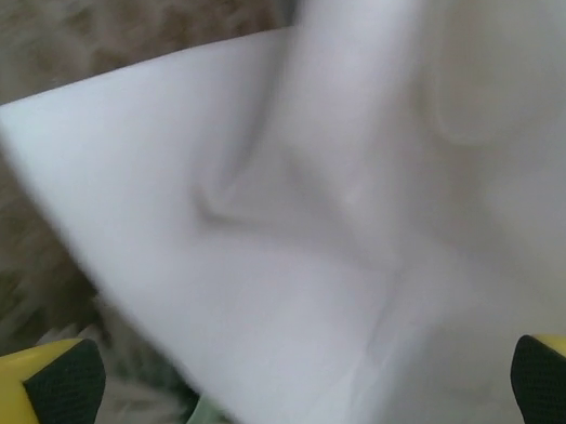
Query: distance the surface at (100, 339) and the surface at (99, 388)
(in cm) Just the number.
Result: 32.2
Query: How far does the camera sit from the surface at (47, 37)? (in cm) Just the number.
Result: 50.0
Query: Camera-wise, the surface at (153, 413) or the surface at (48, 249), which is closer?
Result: surface at (153, 413)
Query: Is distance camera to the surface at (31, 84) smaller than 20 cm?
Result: no
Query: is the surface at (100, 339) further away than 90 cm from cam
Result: no
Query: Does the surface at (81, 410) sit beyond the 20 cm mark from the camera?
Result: no
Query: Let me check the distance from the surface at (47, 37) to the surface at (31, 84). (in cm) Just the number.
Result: 6.0
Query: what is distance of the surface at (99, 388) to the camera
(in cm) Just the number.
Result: 9.8
